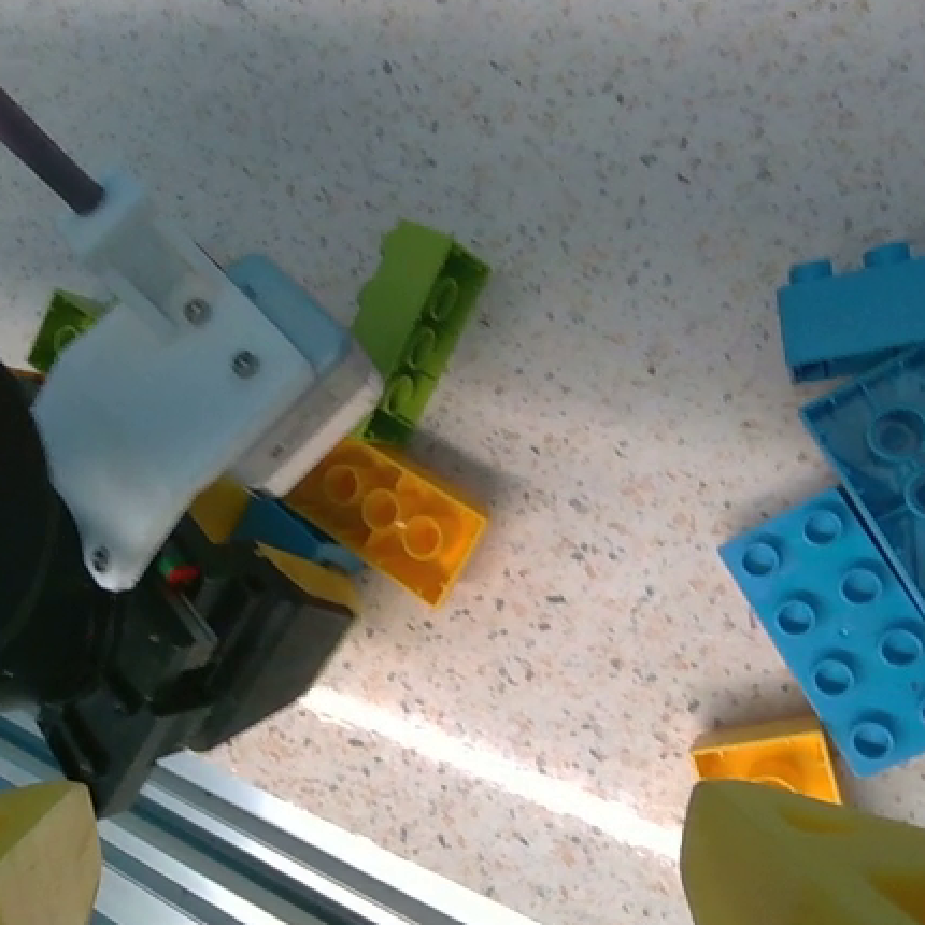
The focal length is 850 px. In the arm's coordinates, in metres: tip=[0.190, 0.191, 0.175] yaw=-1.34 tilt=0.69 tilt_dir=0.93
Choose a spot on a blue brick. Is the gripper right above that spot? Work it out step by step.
Blue brick: pixel (885, 689)
Going straight down, the gripper lands at: (659, 655)
Gap right in the picture ≈ 0.055 m
Gap up in the picture ≈ -0.004 m
Picture right, in the arm's axes = (cos(yaw), sin(yaw)) = (cos(-1.34), sin(-1.34)) = (0.229, -0.973)
Picture up, in the arm's axes = (-sin(yaw), cos(yaw)) = (0.973, 0.229)
Move = gap right × picture right + gap up × picture up = 0.055 × (0.229, -0.973) + (-0.004) × (0.973, 0.229) = (0.009, -0.054) m
Goal = tip + move = (0.190, 0.191) + (0.009, -0.054) = (0.199, 0.137) m
Distance to move = √(0.009² + (-0.054)²) = 0.055 m
Lined up (within 0.02 m)? 0.055 ≥ 0.02, so no
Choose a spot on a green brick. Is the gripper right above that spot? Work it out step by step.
Green brick: pixel (74, 312)
Going straight down, the gripper lands at: (659, 655)
Gap right in the picture ≈ -0.210 m
Gap up in the picture ≈ 0.123 m
Picture right, in the arm's axes = (cos(yaw), sin(yaw)) = (cos(-1.34), sin(-1.34)) = (0.229, -0.973)
Picture up, in the arm's axes = (-sin(yaw), cos(yaw)) = (0.973, 0.229)
Move = gap right × picture right + gap up × picture up = -0.210 × (0.229, -0.973) + 0.123 × (0.973, 0.229) = (0.072, 0.232) m
Goal = tip + move = (0.190, 0.191) + (0.072, 0.232) = (0.262, 0.423) m
Distance to move = √(0.072² + 0.232²) = 0.243 m
Lined up (within 0.02 m)? 0.243 ≥ 0.02, so no
